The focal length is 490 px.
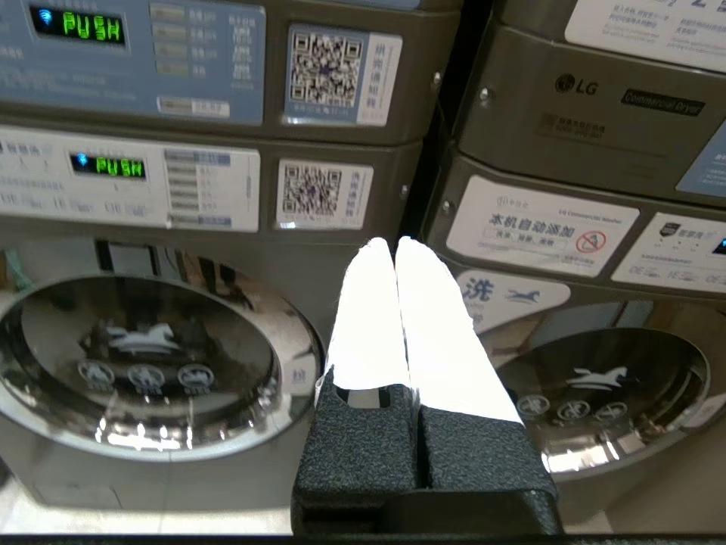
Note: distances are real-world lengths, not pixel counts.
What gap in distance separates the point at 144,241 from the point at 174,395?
352mm

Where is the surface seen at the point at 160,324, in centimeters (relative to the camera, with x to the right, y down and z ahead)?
(-29.1, 7.4, 70.3)

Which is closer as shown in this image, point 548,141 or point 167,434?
point 548,141

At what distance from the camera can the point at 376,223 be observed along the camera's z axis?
599 mm

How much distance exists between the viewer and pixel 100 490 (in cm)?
103.0

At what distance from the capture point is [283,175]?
1.737ft

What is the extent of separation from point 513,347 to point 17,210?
2.162 ft

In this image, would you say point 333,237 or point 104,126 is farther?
point 333,237

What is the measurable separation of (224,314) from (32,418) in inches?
15.84

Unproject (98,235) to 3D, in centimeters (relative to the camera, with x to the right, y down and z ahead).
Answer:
(-30.1, -4.3, 55.4)

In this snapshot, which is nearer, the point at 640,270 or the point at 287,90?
the point at 287,90

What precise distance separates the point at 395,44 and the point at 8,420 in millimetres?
862

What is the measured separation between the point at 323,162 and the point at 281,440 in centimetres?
62.4

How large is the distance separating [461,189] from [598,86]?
0.544ft

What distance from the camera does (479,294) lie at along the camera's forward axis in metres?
0.648

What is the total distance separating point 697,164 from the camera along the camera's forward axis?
50.9 cm

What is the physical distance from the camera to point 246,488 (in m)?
1.087

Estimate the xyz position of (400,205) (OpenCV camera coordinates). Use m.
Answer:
(0.045, -0.082, 0.602)

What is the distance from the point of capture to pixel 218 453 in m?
0.934

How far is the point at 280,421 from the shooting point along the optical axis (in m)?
0.891

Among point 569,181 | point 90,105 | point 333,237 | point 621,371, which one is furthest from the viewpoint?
point 621,371

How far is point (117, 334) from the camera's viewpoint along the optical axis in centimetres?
70.8

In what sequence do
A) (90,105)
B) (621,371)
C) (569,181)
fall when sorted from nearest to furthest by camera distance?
(90,105) < (569,181) < (621,371)
